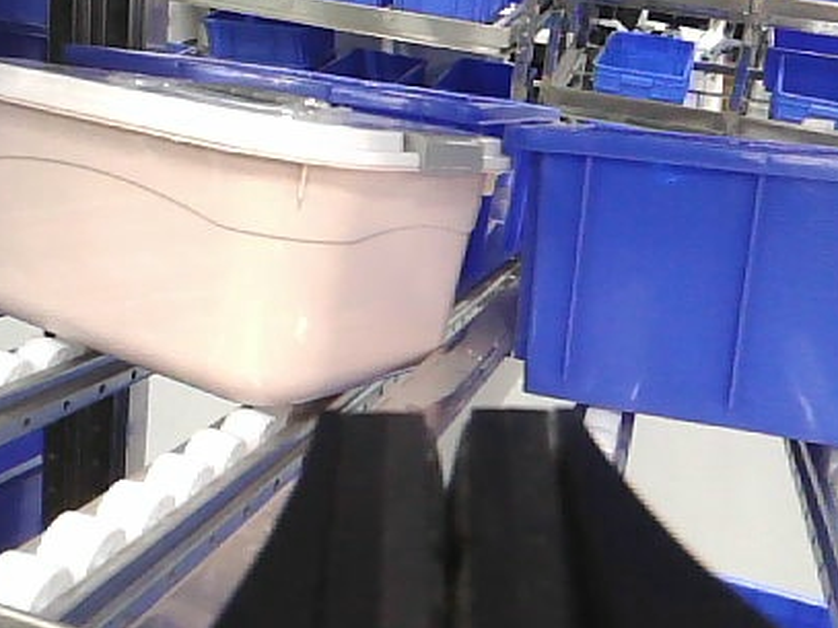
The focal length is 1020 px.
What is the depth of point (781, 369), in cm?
59.9
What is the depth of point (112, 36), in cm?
94.7
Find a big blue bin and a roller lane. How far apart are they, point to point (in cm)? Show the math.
Big blue bin: pixel (812, 289), depth ≈ 58.7 cm
Roller lane: pixel (89, 534), depth ≈ 39.2 cm
Gap in the image plane ≈ 35.6 cm
Depth gap = 58.7 - 39.2 = 19.5 cm
Straight-line distance = √(gap in the image plane² + depth gap²) = √(35.6² + 19.5²) = 40.6 cm
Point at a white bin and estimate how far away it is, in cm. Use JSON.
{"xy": [202, 225], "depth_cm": 51.3}
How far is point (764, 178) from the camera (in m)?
0.582
